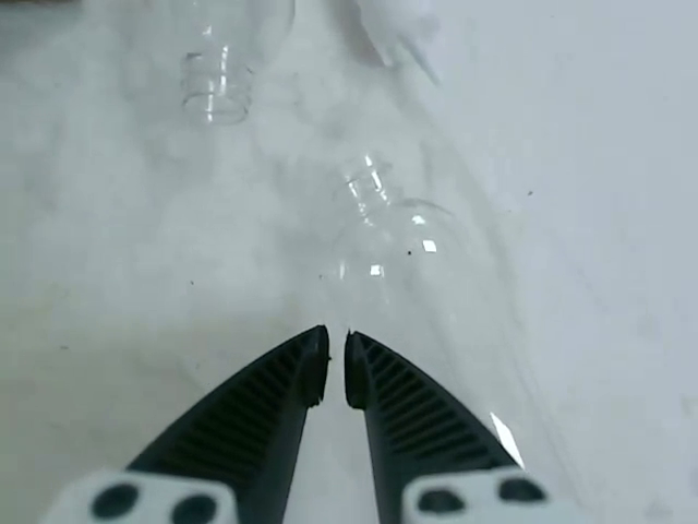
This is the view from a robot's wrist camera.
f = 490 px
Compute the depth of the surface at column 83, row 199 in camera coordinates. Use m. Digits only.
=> 0.143
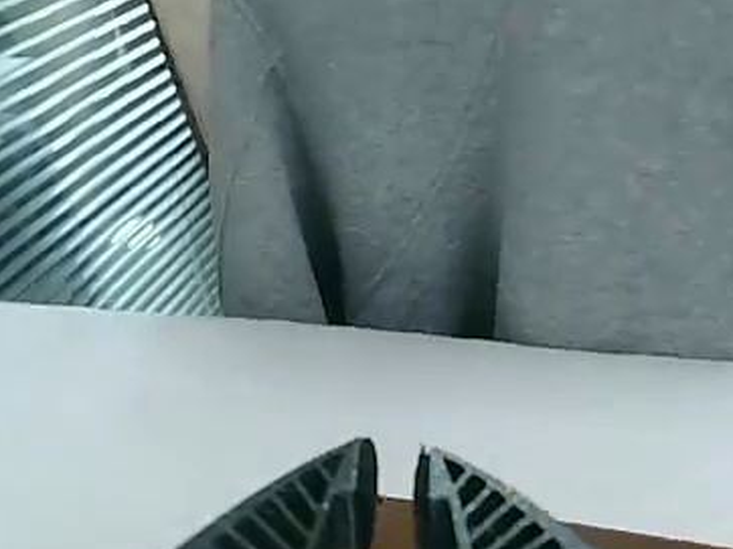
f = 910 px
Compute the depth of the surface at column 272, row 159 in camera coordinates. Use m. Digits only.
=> 0.517
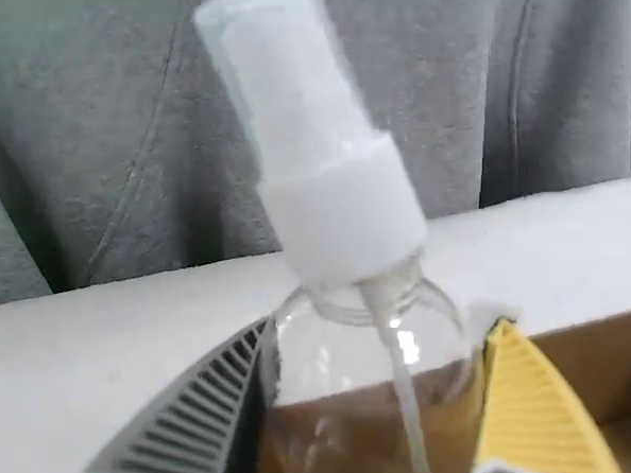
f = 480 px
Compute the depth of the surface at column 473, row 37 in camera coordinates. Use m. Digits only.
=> 0.284
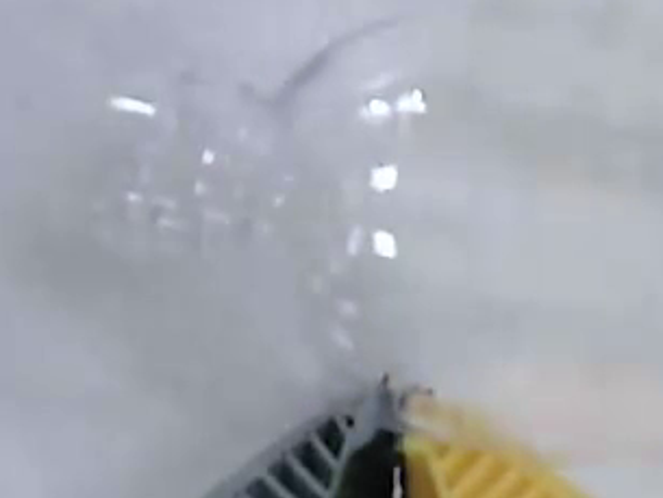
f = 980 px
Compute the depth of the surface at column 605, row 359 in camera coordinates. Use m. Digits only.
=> 0.124
